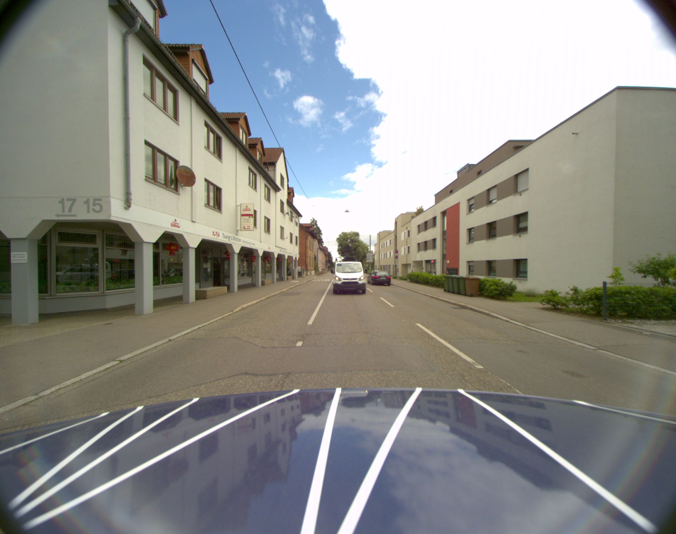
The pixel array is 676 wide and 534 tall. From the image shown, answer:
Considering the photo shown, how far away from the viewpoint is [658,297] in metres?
6.91

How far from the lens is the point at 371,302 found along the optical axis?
1136cm

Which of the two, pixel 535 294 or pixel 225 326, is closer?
pixel 225 326

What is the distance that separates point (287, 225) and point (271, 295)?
14546 mm

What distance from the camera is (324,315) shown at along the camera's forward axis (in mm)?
8470

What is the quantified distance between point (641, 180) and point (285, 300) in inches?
679

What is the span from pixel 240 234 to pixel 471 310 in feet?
44.1

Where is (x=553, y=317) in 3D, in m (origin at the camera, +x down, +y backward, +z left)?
(1.59, -7.91, -7.13)

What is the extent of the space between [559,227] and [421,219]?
22658 millimetres

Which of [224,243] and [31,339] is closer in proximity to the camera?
[31,339]

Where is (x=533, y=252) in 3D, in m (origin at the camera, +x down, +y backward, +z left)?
(-1.09, -14.80, -12.08)

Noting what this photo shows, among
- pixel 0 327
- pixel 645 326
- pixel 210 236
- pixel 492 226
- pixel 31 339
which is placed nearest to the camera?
pixel 31 339

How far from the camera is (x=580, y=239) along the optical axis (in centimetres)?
1190

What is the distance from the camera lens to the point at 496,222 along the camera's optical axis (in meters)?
18.7

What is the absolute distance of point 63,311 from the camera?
8.26 meters

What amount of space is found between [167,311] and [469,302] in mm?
13130

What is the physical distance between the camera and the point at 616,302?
6938 mm

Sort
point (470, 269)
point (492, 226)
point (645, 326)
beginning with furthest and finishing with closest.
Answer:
point (470, 269) > point (492, 226) > point (645, 326)

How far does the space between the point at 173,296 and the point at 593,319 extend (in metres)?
17.4

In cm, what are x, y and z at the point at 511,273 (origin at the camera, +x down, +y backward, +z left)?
(29, -1668, -1209)

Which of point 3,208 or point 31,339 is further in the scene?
point 3,208

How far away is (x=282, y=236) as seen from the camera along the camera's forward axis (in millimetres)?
25362

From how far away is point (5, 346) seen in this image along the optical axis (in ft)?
17.6
